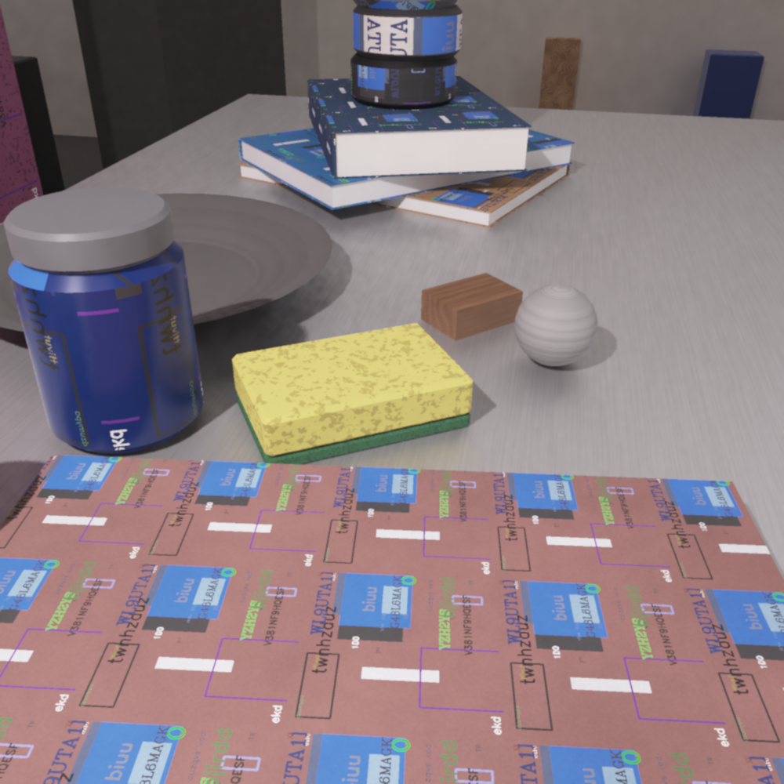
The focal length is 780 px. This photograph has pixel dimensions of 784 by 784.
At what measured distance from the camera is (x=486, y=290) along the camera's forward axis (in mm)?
423

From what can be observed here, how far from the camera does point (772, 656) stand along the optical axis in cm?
21.1

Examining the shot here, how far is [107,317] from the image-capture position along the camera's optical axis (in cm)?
28.5

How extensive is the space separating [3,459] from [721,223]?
49.7 cm

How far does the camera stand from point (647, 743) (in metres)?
0.189

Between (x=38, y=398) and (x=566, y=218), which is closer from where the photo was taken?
(x=38, y=398)

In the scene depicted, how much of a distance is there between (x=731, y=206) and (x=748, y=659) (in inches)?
18.99

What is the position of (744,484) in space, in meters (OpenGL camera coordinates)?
(0.139, -0.037, -0.307)

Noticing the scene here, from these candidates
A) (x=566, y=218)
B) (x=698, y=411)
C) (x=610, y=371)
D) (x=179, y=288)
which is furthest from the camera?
(x=566, y=218)

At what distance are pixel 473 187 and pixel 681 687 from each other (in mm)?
465

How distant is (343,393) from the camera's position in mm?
317

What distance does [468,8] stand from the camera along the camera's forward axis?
10.138 ft

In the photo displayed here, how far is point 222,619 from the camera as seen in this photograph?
221mm

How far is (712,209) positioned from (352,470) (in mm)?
445

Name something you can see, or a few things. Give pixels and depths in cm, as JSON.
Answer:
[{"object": "can", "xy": [403, 82], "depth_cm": 59.3}, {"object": "block", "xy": [470, 306], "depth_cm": 40.6}]

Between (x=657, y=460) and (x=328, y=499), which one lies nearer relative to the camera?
(x=328, y=499)

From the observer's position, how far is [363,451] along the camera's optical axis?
0.324 meters

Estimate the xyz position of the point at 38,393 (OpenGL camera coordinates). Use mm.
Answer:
(-164, -1, -362)
